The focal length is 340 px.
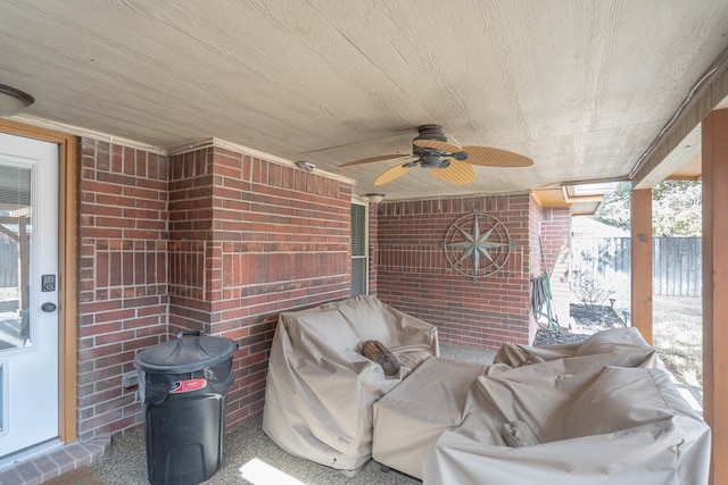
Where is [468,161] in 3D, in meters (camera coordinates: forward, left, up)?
(2.12, -0.64, 0.50)

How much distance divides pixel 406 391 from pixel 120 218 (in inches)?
91.0

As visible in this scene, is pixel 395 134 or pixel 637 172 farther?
pixel 637 172

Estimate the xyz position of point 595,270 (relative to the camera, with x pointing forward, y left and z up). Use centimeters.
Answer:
(786, -528, -65)

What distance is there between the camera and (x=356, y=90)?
166 centimetres

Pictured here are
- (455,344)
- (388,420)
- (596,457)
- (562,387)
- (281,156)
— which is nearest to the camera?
(596,457)

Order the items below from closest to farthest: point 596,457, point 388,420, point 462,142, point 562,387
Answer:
point 596,457 → point 562,387 → point 388,420 → point 462,142

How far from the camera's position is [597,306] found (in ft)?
23.5

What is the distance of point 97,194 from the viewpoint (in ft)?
7.68

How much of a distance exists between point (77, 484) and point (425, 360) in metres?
2.26

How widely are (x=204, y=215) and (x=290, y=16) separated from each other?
1.75 meters

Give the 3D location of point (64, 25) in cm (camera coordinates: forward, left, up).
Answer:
(117, 101, 74)

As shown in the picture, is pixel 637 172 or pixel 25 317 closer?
pixel 25 317

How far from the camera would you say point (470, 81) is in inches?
61.9

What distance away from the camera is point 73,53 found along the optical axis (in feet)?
4.41

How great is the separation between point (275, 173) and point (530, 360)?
7.94 ft

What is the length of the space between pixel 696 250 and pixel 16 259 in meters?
9.33

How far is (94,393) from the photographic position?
7.68ft

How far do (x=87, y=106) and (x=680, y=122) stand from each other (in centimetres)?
331

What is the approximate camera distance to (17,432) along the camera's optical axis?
212cm

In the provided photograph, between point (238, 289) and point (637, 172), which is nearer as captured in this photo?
point (238, 289)

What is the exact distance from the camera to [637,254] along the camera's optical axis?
3.29 m

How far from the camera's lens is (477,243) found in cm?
484
